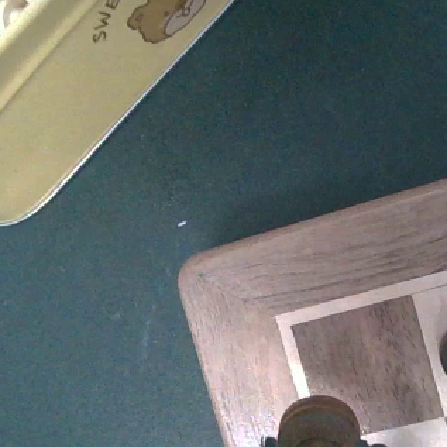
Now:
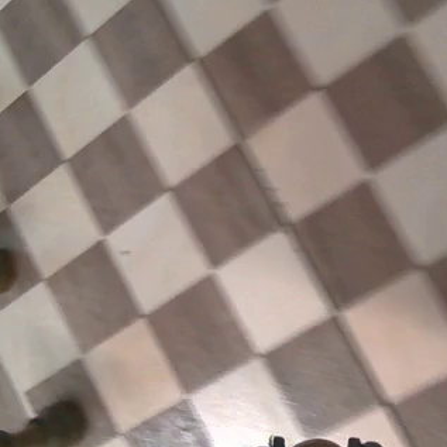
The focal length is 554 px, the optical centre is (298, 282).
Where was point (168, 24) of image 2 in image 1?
out of view
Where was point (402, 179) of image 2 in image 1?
out of view
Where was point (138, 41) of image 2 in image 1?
out of view
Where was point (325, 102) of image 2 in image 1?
out of view
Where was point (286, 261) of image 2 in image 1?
out of view
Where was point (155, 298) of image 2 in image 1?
out of view
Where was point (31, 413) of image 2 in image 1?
out of view
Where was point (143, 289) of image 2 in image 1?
out of view
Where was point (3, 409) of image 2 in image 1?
out of view
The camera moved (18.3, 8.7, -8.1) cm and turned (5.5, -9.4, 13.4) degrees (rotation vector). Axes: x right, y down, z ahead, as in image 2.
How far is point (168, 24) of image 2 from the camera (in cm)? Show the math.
Match in image 1: out of view, so can't triangulate
Depth ≈ 17.7 cm
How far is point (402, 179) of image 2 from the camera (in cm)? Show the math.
Match in image 1: out of view, so can't triangulate
Depth ≈ 15.9 cm
